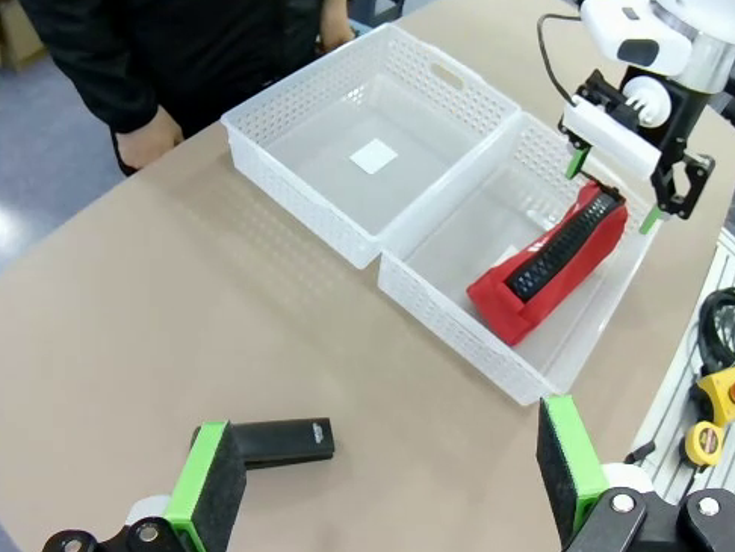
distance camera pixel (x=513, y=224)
Pixel (x=513, y=224) sits about 628 mm away.
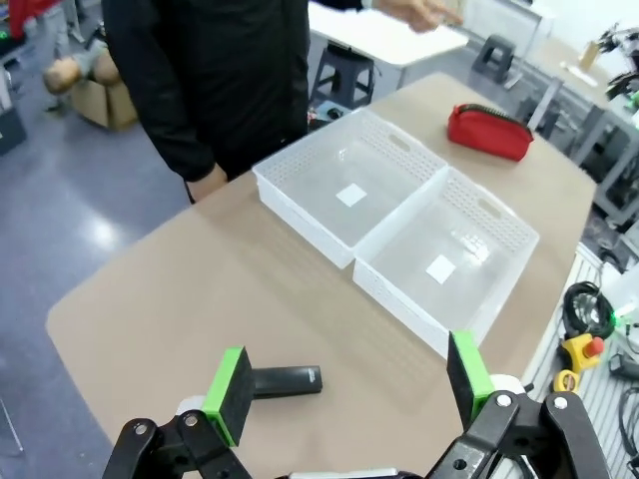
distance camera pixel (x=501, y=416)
Pixel (x=501, y=416) sits about 80 mm away.
